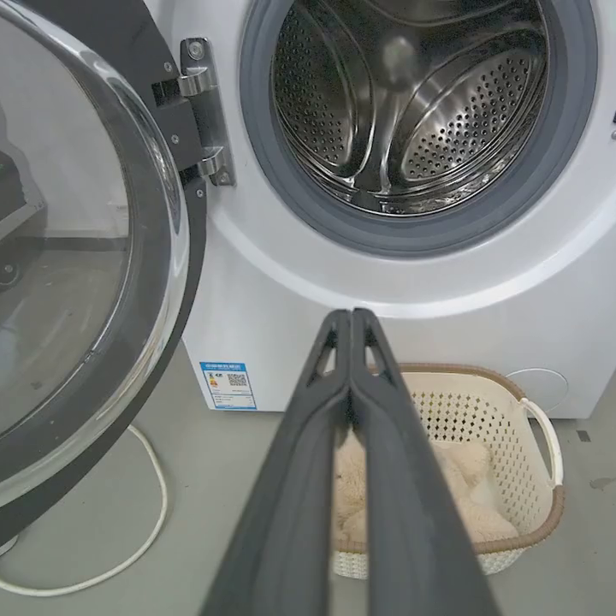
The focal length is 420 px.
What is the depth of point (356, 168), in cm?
51.3
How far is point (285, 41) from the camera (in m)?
0.414
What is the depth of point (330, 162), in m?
0.501
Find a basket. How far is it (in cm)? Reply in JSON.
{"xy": [473, 405], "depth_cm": 59.9}
